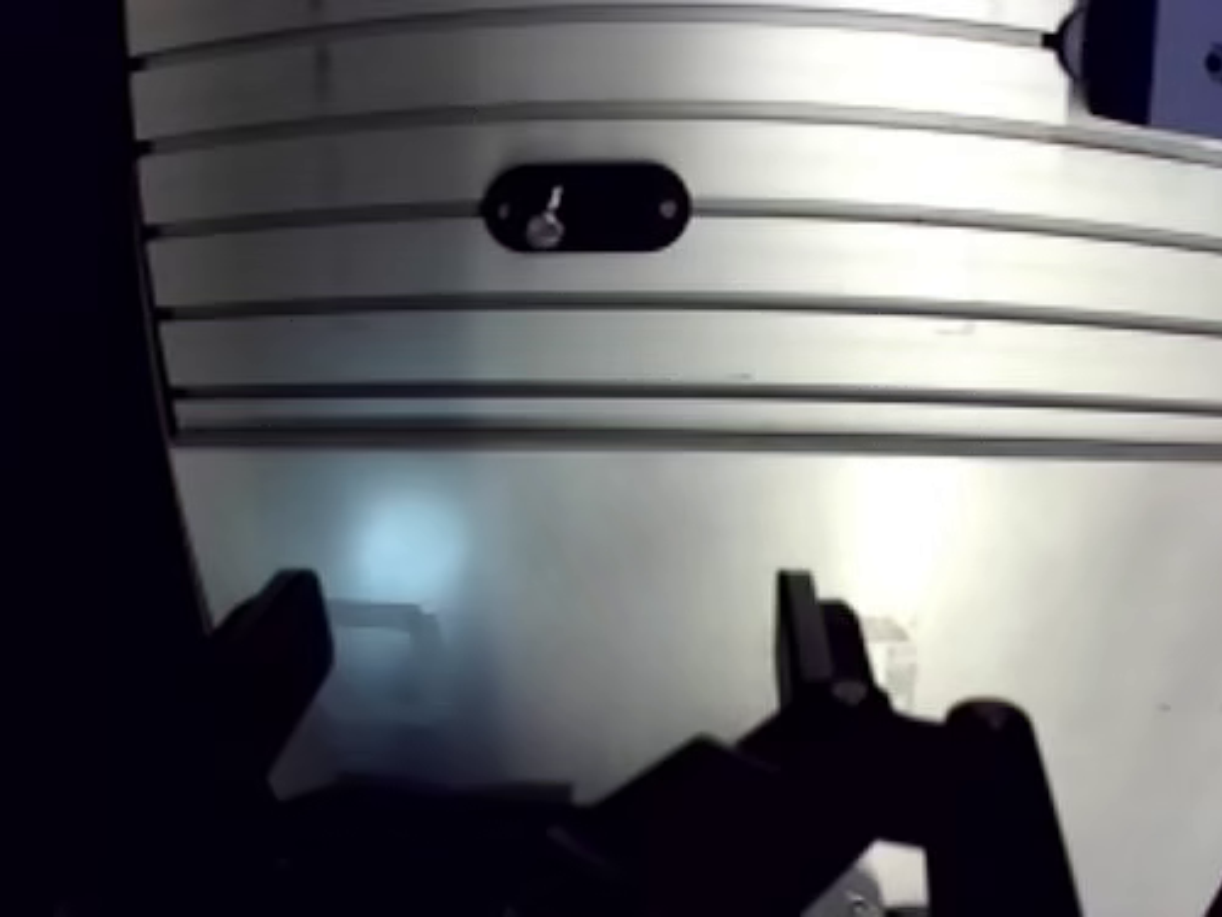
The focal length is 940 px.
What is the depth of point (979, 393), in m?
0.51
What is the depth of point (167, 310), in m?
0.48
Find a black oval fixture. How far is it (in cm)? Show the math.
Pixel: (559, 206)
Endpoints: (481, 207), (689, 207)
Span in the image = 689 - 481 = 208 px
True span ≈ 10.4 cm
Depth = focal length · true span / span in the image = 940 · 10.4 / 208 = 47.0 cm
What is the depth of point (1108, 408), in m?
0.51
